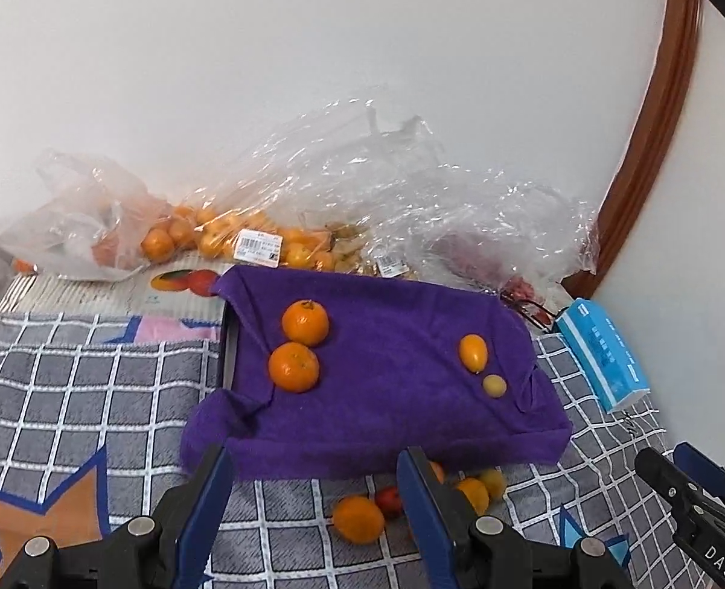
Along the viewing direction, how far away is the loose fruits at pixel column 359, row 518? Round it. Its depth is about 21 cm.
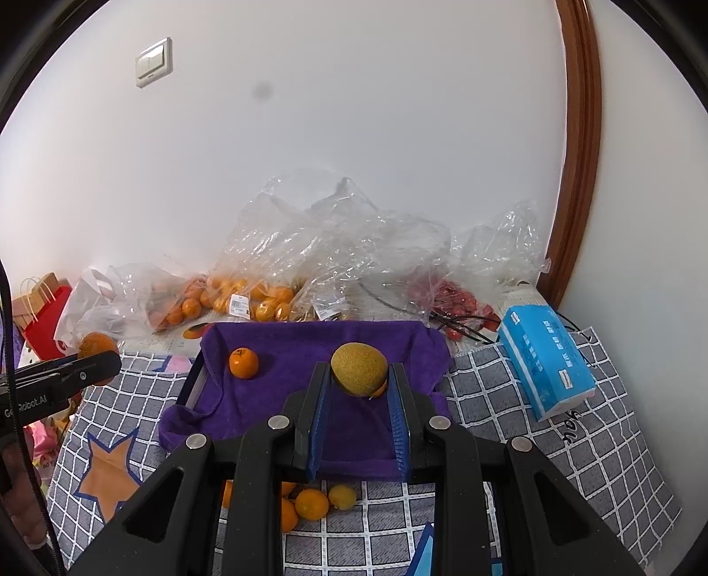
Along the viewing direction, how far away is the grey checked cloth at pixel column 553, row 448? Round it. Its depth is about 23 cm.
